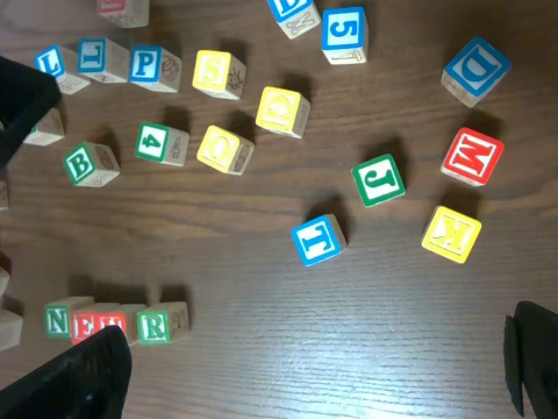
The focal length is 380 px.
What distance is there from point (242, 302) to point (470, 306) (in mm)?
183

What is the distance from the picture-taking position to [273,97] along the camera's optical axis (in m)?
0.284

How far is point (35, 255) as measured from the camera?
0.409 m

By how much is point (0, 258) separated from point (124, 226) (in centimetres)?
16.7

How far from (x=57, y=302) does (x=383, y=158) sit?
12.83 inches

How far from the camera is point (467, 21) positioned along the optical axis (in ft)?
0.865

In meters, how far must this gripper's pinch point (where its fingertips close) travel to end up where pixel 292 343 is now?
0.232

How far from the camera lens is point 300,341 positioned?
311 mm

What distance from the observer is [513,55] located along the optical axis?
253mm

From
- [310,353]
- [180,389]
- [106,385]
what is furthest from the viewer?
[180,389]

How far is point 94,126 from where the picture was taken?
380mm

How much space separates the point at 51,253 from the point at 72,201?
5.9 centimetres

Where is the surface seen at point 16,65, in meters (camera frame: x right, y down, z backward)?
(-0.147, -0.081, -0.222)

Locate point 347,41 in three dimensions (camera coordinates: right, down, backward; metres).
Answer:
(0.049, -0.120, -0.264)

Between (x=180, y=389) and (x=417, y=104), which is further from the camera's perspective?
(x=180, y=389)

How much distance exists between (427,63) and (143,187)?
0.268 meters

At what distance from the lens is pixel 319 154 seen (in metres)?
0.303

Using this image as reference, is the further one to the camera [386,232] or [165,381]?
[165,381]

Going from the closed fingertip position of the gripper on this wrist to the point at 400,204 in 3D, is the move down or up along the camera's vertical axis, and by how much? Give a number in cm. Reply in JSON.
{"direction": "up", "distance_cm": 3.8}

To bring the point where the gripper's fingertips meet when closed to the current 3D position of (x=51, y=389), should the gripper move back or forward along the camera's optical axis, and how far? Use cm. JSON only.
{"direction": "back", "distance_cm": 2.3}

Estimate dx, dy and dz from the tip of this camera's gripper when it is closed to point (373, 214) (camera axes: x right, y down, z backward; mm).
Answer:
(67, -30, -195)

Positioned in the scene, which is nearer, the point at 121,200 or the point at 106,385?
the point at 106,385

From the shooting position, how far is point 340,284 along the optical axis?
0.299m

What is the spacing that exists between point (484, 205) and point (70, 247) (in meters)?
0.383

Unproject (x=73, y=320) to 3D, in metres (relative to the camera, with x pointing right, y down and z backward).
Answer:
(-0.180, 0.098, -0.345)

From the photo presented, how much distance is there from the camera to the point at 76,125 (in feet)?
1.273

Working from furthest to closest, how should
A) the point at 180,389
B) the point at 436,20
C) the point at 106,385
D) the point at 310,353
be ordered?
the point at 180,389 > the point at 310,353 > the point at 436,20 > the point at 106,385
